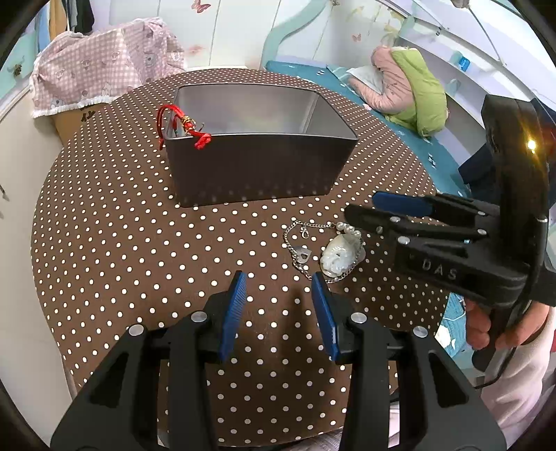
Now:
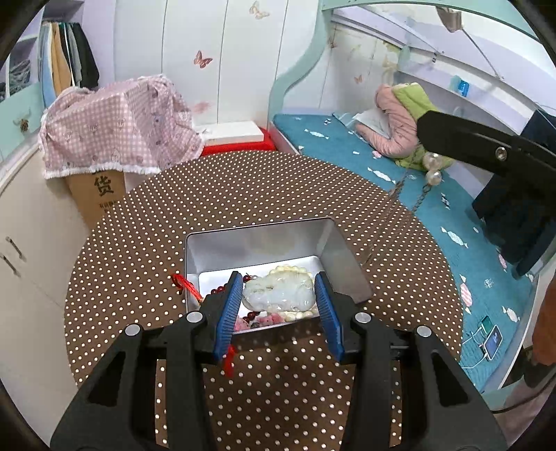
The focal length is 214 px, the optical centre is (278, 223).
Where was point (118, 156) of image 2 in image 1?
[109, 89]
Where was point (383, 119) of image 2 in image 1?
[377, 76]
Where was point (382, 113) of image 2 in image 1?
[377, 71]
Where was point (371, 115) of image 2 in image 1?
[365, 71]
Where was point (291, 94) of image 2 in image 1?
[286, 43]
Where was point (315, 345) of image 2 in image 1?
[296, 205]
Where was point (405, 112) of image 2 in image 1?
[399, 72]
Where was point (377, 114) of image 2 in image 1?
[372, 71]
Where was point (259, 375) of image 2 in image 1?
[232, 229]
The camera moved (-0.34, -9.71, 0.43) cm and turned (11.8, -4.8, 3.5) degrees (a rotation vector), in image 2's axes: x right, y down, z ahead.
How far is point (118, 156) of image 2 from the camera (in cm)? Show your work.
Same point in image 1: (109, 89)
Lens distortion: too large to triangulate
Depth ≈ 64.2 cm
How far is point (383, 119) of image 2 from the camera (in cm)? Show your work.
Same point in image 1: (377, 76)
Lens distortion: too large to triangulate
Depth ≈ 118.3 cm
